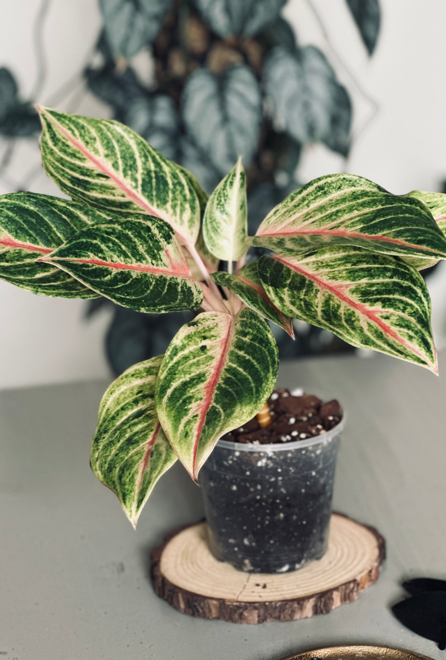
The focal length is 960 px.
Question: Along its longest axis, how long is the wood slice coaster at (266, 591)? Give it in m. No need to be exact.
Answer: 0.18 m

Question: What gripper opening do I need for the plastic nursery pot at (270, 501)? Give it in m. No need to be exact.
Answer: 0.12 m

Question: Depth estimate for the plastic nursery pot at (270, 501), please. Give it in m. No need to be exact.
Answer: 0.74 m

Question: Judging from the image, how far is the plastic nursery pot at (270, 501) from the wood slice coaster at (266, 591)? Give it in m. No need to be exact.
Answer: 0.07 m

